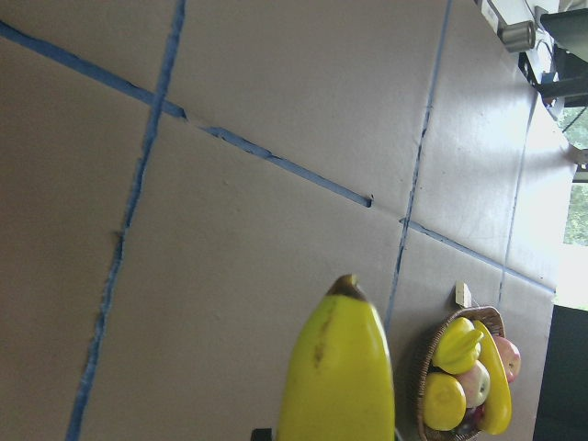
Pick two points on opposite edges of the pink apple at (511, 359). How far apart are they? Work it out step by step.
Physical span ≈ 7.4 cm
Edge pixels: (504, 338), (517, 377)
Span in pixels = √((517 - 504)² + (377 - 338)²) = 41 px
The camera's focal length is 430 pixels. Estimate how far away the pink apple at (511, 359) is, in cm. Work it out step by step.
Distance = focal length · physical span / span in pixels = 430 · 7.4 / 41 = 77.6 cm
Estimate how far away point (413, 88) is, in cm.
60.9
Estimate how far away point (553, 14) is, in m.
0.858
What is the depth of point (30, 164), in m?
0.288
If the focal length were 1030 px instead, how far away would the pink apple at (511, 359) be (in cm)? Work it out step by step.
Distance = focal length · physical span / span in pixels = 1030 · 7.4 / 41 = 185.9 cm
